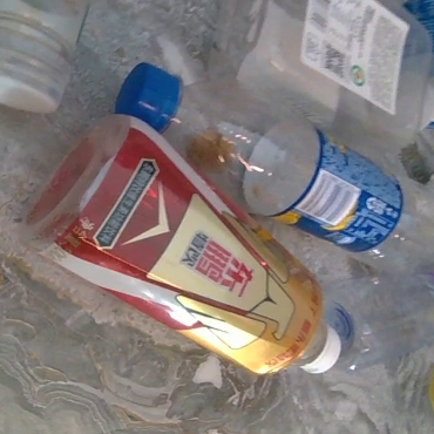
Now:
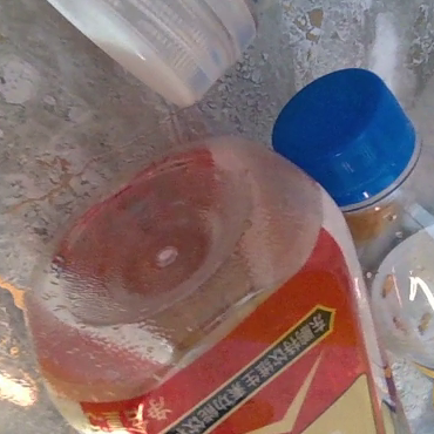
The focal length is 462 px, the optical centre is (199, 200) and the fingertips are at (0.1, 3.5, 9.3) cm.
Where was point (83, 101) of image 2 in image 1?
[13, 140]
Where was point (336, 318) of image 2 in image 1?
[157, 164]
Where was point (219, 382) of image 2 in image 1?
[111, 205]
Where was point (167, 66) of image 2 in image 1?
[33, 89]
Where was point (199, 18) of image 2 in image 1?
[40, 66]
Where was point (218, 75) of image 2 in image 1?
[64, 90]
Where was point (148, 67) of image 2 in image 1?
[24, 94]
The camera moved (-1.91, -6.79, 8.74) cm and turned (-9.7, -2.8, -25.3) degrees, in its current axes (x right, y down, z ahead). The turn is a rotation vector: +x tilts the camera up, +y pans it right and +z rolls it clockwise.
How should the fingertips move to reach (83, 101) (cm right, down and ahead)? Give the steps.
Same point in image 1: (13, 140)
Lens distortion: small
Without the rotation = (13, 140) rotated by (9.7, 2.8, 25.3) degrees = (91, -11)
Parallax in y = -11 - 101 = -112 px
Pixels from centre = -11 - 200 = -211 px
Depth = (focal length * move down - pixels from centre * move ahead) / parallax = (462 * (-6.79) - (-211) * 8.74) / (-112) = (-3136.98 - (-1844.14)) / (-112) = -1292.84 / (-112) = 11.5 cm
Right of the camera = (x - centre x) * depth / focal length = (83 - 199) * 11.5 / 462 = -2.9 cm
Down from the camera = (y - centre y) * depth / focal length = (101 - 200) * 11.5 / 462 = -2.5 cm
Offset = (right, down, depth) - fingertips = (-2.9, -2.5, 11.5) - (0.1, 3.5, 9.3) = (-3.0, -6.0, 2.2) cm
Between the fingers? no
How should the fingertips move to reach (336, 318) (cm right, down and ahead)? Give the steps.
Same point in image 1: (157, 164)
Lens distortion: small
Without the rotation = (157, 164) rotated by (9.7, 2.8, 25.3) degrees = (215, 76)
Parallax in y = 76 - 318 = -242 px
Pixels from centre = 76 - 200 = -124 px
Depth = (focal length * move down - pixels from centre * move ahead) / parallax = (462 * (-6.79) - (-124) * 8.74) / (-242) = (-3136.98 - (-1083.76)) / (-242) = -2053.22 / (-242) = 8.5 cm
Right of the camera = (x - centre x) * depth / focal length = (336 - 199) * 8.5 / 462 = 2.5 cm
Down from the camera = (y - centre y) * depth / focal length = (318 - 200) * 8.5 / 462 = 2.2 cm
Offset = (right, down, depth) - fingertips = (2.5, 2.2, 8.5) - (0.1, 3.5, 9.3) = (2.4, -1.3, -0.8) cm
Between the fingers? maybe
